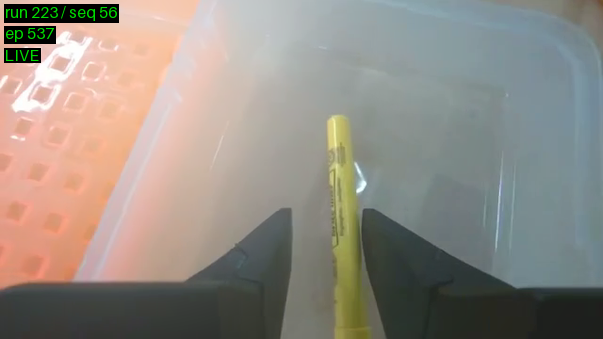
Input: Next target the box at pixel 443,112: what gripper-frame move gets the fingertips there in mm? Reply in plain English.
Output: Looks like 52mm to the right, 34mm up and 41mm forward.
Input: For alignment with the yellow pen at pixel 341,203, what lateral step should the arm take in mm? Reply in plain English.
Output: It's 3mm to the right.
